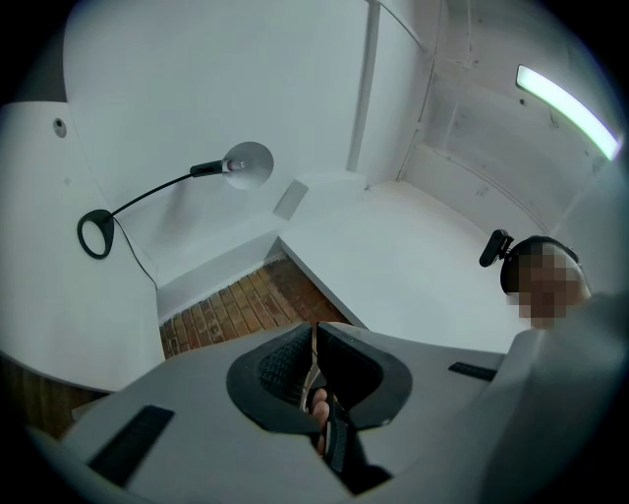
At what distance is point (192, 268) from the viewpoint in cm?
51.5

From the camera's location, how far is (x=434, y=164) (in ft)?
3.732

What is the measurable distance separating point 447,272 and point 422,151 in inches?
52.37

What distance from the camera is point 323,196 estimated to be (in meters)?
0.790

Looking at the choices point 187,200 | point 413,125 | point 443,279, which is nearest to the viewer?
point 187,200

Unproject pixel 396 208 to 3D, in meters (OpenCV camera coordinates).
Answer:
(0.635, -0.324, 1.035)

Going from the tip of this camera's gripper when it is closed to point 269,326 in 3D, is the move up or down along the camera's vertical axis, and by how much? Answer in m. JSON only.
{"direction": "down", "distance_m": 0.269}

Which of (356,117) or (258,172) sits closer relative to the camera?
(258,172)

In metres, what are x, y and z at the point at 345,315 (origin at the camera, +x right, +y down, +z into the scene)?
(0.125, 0.261, 0.557)

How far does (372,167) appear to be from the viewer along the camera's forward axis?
106.6cm

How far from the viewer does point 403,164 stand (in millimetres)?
1329

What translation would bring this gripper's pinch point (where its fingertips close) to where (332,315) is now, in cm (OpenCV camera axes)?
(7.5, 23.8, 51.6)

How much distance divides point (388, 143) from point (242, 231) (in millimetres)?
1279

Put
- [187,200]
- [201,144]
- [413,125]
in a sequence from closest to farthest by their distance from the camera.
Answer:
[201,144]
[187,200]
[413,125]

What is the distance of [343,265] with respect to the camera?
649 mm

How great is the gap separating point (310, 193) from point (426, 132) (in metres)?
1.566

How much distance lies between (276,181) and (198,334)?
0.815 metres

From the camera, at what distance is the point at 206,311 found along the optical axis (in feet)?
1.887

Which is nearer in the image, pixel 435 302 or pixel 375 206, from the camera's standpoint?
pixel 435 302

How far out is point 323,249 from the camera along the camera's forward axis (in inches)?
27.68

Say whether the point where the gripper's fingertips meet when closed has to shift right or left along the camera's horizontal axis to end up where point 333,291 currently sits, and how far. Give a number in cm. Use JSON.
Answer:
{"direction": "right", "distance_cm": 6.8}

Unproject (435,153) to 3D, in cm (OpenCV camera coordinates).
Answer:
(122.2, -97.6, 107.7)

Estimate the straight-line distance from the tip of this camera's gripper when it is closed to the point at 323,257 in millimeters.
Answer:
564

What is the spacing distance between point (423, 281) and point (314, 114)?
38.06 inches

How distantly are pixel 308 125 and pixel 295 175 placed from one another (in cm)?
26.8

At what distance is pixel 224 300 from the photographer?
62.6 cm

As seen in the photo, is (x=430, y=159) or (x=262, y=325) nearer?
(x=262, y=325)
